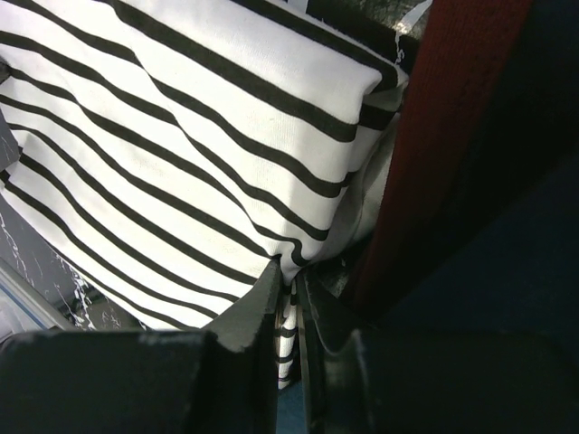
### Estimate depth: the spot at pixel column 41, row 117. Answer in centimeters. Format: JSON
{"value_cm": 18.9}

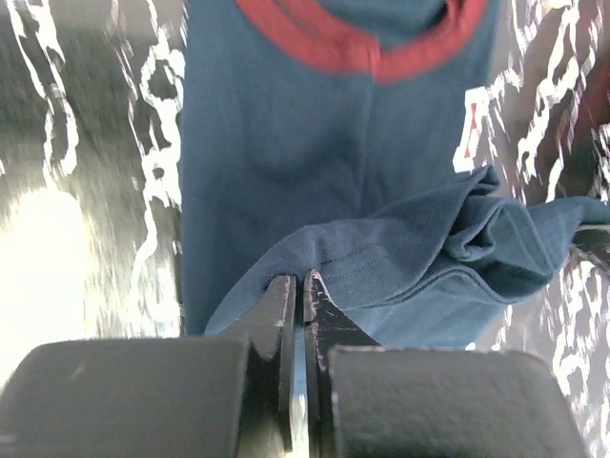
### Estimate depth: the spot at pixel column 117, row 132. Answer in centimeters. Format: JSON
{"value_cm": 21.2}

